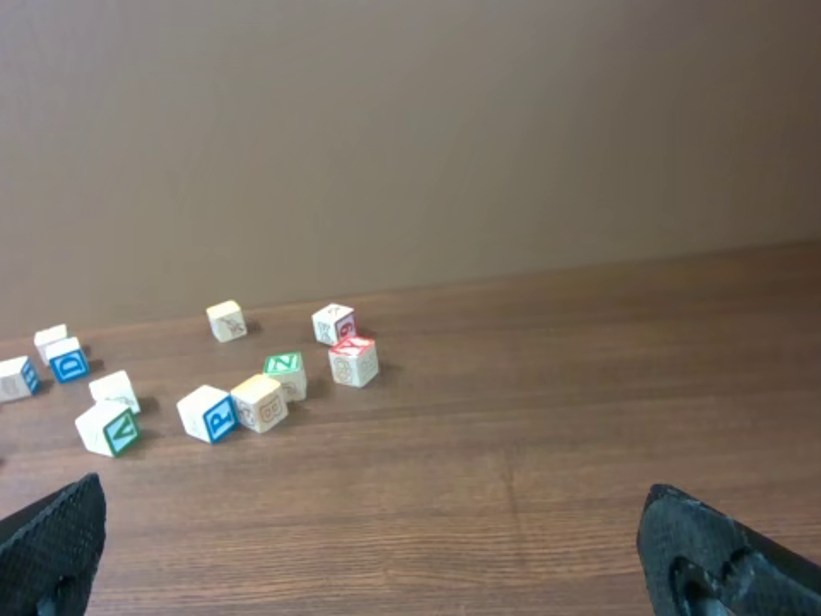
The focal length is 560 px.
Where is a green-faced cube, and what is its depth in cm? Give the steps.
Pixel: (106, 425)
Edges: (85, 446), (131, 411)
Apparent span = sqrt((131 - 85)^2 + (446 - 411)^2) = 58 px
Physical span: about 4.4 cm
Distance from the camera = focal length * physical span / apparent span = 560 * 4.4 / 58 = 42.5 cm
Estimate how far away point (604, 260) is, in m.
0.622
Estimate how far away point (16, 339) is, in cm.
66.6
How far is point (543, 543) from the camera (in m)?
0.303
